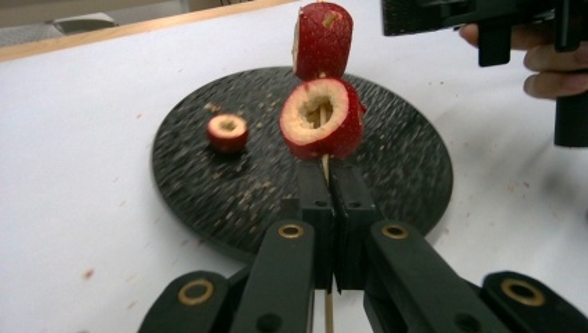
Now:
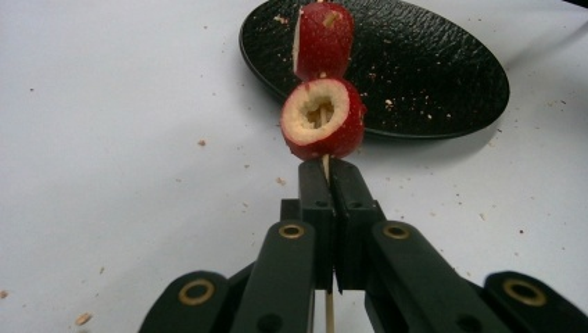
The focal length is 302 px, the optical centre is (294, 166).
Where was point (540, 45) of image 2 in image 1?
[505, 110]
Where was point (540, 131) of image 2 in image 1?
[495, 227]
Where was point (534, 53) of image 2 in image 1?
[498, 121]
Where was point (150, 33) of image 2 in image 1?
[77, 128]
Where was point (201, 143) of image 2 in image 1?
[89, 273]
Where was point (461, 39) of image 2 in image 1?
[408, 117]
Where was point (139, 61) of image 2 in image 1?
[54, 165]
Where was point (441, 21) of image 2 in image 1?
[390, 94]
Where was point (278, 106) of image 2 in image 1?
[191, 214]
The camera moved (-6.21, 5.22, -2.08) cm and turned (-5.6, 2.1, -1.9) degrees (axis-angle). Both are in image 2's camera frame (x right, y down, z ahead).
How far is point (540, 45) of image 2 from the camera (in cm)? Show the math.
Same point in image 1: (505, 110)
Lens distortion: small
With the camera's turn undone = (505, 110) rotated by (5.6, -2.1, 1.9) degrees = (495, 88)
Parallax in x = 495 - 540 = -45 px
Pixels from centre = 495 - 294 = 201 px
Depth = (focal length × move right - pixels from centre × move ahead) / parallax = (302 × (-6.21) - 201 × (-2.08)) / (-45) = (-1875.42 - (-418.08)) / (-45) = -1457.34 / (-45) = 32.4 cm
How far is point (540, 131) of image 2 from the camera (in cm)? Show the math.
Same point in image 1: (495, 227)
Lens distortion: small
With the camera's turn undone = (495, 227) rotated by (5.6, -2.1, 1.9) degrees = (475, 202)
Parallax in y = 202 - 131 = 71 px
Pixels from centre = 202 - 166 = 36 px
Depth = (focal length × move down - pixels from centre × move ahead) / parallax = (302 × 5.22 - 36 × (-2.08)) / 71 = (1576.44 - (-74.88)) / 71 = 1651.32 / 71 = 23.3 cm
